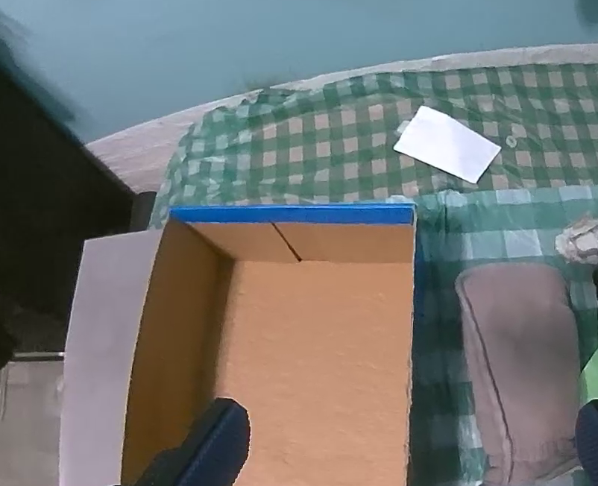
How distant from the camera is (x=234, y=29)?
856mm

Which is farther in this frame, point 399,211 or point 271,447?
point 271,447

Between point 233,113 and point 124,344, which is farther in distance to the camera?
point 233,113

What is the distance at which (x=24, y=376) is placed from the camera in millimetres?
1474

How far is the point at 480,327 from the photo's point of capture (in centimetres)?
36.6

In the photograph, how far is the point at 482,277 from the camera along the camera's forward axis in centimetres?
38.7

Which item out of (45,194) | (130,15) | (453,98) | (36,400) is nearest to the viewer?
(130,15)

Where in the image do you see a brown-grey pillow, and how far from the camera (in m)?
(518,363), 0.334 m

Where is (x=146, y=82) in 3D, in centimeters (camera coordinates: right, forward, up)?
(-36.7, 97.4, 36.5)

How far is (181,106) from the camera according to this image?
1.057 m

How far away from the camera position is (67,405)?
1.628 ft

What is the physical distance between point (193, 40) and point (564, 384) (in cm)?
89.5

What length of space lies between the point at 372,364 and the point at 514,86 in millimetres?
744

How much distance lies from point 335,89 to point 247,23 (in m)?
0.251

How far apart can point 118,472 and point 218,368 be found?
0.178 m

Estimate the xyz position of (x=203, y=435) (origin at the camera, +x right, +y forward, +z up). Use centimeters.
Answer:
(-2.4, 9.7, -4.3)

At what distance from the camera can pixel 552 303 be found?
35.3cm

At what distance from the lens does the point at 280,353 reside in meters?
0.439
